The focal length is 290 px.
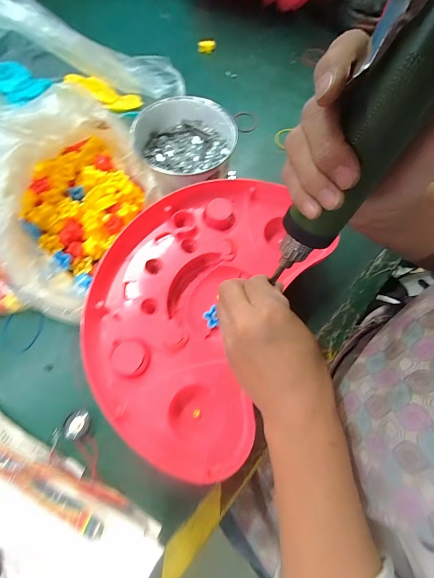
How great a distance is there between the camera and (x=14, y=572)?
23.4 centimetres

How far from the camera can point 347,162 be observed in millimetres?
169

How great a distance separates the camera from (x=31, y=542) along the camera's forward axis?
24.4 centimetres

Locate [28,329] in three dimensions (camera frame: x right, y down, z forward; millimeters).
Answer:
(-224, 48, 330)

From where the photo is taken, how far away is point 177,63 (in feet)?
2.099

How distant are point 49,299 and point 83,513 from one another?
0.211 metres

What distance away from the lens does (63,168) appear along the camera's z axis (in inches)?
14.82

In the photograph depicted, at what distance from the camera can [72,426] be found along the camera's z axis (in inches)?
11.51

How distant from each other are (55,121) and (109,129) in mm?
66

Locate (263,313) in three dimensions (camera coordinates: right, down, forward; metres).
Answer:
(0.033, 0.018, 0.213)

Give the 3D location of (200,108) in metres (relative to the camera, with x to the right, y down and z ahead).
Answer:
(-0.025, -0.261, 0.424)

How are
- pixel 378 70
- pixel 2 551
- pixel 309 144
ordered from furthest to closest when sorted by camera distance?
1. pixel 2 551
2. pixel 309 144
3. pixel 378 70

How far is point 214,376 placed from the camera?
0.971ft

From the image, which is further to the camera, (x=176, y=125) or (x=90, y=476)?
(x=176, y=125)

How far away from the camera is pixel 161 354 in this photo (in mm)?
302

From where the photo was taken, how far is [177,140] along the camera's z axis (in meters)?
0.450

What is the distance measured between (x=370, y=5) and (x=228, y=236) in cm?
43.4

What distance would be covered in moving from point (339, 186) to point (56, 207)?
33.6 cm

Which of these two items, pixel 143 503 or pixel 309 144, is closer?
pixel 309 144

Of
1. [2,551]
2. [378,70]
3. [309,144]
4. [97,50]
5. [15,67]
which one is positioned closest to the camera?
[378,70]

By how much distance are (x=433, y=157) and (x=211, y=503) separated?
0.341 meters

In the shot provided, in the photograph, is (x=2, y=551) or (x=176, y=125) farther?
(x=176, y=125)

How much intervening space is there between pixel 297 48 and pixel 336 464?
2.110ft
